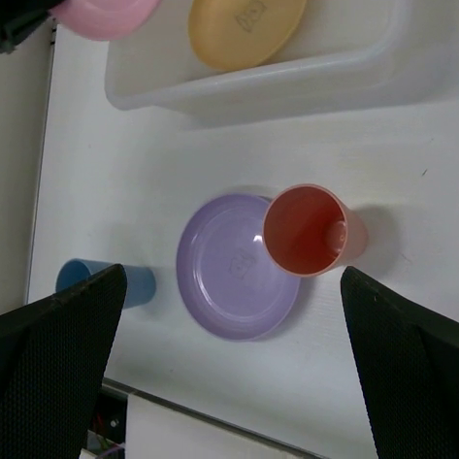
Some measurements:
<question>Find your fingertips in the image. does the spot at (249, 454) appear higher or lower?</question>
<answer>Lower</answer>
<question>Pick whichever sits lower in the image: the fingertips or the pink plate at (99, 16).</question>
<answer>The fingertips</answer>
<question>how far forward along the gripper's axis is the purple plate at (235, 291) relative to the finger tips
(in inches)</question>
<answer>7.4 in</answer>
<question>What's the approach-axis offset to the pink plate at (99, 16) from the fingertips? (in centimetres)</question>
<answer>35.0 cm</answer>
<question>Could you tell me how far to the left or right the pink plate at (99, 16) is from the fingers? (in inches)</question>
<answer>Left by 6.2 in</answer>
